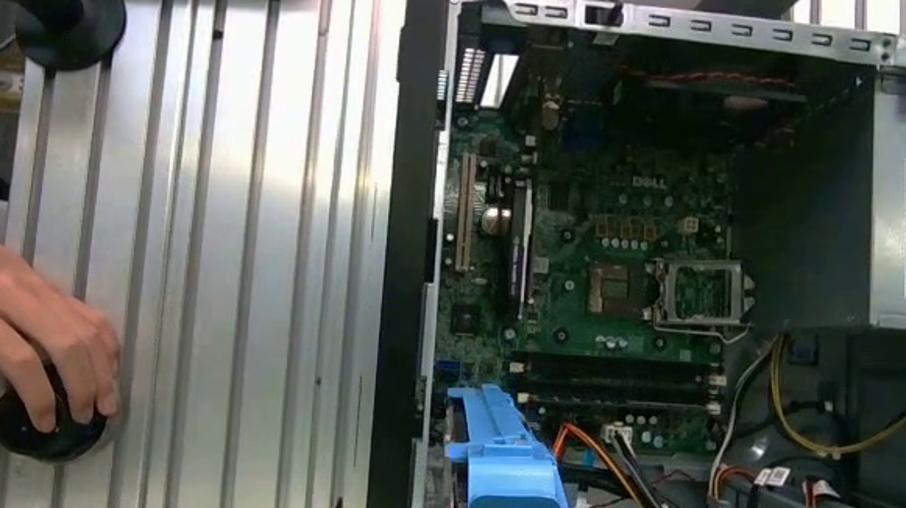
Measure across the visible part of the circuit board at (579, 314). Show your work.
True size: about 20.1 cm
Edges: (570, 418), (594, 150)
Size in the image = sqrt((594 - 570)^2 + (418 - 150)^2) = 269 px
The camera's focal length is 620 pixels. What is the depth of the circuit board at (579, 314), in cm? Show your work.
Depth = focal length * true size / size in the image = 620 * 20.1 / 269 = 46.3 cm
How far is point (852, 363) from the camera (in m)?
0.47
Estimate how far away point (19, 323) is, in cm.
38.0
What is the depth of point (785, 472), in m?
0.38
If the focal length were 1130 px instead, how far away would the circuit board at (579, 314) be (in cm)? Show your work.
Depth = focal length * true size / size in the image = 1130 * 20.1 / 269 = 84.4 cm
